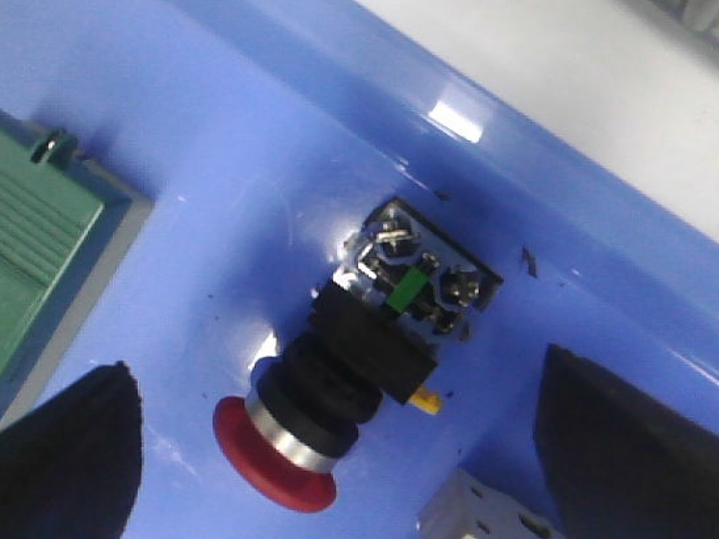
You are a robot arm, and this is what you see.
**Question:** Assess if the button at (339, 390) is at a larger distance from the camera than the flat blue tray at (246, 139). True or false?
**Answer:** false

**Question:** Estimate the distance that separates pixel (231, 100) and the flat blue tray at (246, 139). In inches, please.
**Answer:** Around 0.5 in, point to point.

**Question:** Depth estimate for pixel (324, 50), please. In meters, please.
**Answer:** Approximately 0.154 m.

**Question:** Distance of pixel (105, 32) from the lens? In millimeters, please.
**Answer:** 185 mm or so.

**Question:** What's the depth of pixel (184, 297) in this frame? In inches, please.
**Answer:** Maybe 7.5 in.

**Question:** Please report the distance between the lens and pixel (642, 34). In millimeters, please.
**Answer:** Depth: 175 mm.

